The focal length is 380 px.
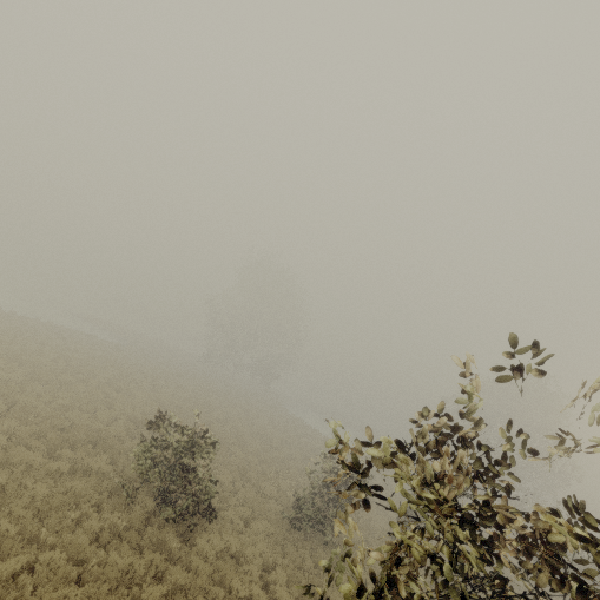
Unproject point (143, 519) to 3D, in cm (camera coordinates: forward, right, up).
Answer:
(1071, -465, -649)

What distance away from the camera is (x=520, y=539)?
3.31 metres

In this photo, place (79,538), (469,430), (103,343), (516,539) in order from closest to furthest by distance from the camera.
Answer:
1. (516,539)
2. (469,430)
3. (79,538)
4. (103,343)

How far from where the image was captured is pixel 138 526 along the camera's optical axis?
999cm

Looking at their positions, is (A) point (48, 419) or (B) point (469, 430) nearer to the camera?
(B) point (469, 430)

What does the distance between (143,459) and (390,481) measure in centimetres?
2615

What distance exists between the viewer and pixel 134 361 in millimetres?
34598

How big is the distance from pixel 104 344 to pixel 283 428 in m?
19.0

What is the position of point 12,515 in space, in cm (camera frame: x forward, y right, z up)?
(788, -642, -483)

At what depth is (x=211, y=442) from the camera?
37.5 feet

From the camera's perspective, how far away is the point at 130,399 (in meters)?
21.3

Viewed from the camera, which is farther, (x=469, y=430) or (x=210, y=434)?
(x=210, y=434)

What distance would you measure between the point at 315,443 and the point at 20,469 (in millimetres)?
26801

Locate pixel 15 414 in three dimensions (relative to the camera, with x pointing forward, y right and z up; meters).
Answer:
(12.69, -10.16, -4.12)

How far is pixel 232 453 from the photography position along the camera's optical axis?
20226mm

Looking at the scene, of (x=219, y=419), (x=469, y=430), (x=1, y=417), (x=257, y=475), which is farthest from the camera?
(x=219, y=419)

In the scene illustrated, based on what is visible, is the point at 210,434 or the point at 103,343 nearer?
the point at 210,434

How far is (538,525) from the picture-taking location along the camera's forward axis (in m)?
2.79

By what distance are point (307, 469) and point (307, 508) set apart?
5.30ft
